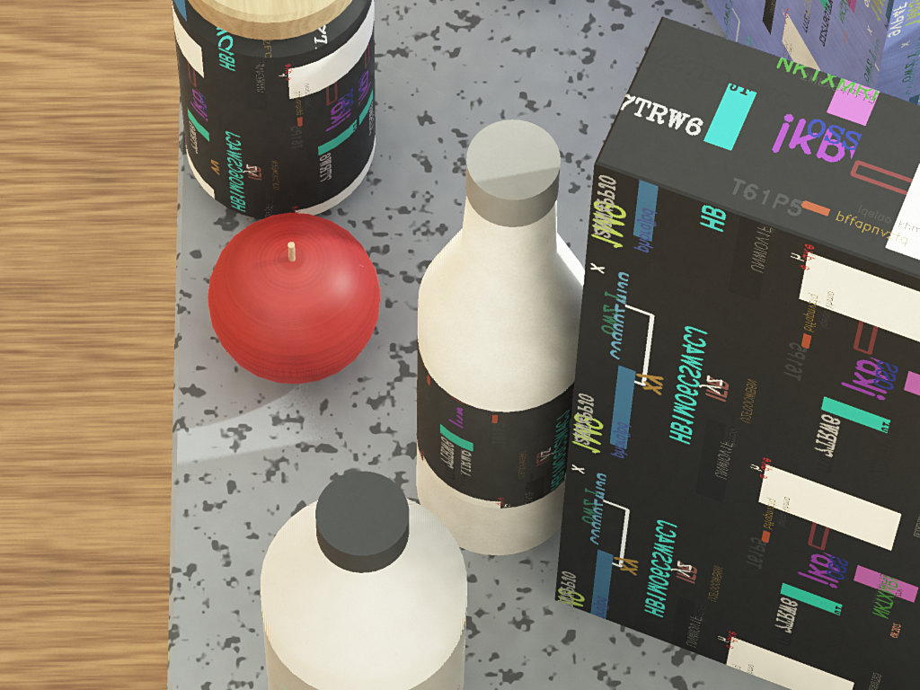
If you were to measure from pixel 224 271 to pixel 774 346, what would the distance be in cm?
29.5

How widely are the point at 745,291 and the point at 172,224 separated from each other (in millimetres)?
1327

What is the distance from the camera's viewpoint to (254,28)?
1.277 m

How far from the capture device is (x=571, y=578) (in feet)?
4.254

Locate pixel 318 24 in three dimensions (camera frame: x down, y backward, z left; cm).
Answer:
(-11.5, -128.3, 5.1)

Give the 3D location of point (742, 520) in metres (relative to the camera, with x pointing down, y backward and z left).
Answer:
(0.059, -1.205, -0.095)

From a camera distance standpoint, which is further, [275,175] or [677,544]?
[275,175]

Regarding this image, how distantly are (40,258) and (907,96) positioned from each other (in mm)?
1137

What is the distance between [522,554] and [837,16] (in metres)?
0.229

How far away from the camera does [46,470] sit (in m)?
2.285

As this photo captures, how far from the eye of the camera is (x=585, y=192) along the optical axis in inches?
55.26

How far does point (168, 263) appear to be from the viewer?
2.359 metres

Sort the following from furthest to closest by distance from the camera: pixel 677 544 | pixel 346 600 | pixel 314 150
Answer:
pixel 314 150 → pixel 677 544 → pixel 346 600

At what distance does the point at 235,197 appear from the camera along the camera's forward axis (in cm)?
138.0

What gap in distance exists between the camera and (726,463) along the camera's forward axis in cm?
117.4

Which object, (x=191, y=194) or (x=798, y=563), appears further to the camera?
(x=191, y=194)

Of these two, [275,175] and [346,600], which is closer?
[346,600]

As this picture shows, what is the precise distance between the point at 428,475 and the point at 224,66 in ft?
0.544

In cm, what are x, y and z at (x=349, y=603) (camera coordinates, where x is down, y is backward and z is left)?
(8.3, -115.8, 3.6)

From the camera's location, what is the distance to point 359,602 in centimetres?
115.7

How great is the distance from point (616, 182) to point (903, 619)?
0.794ft

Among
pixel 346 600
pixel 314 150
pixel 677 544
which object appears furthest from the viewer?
pixel 314 150

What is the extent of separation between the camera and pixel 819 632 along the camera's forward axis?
1.253 meters
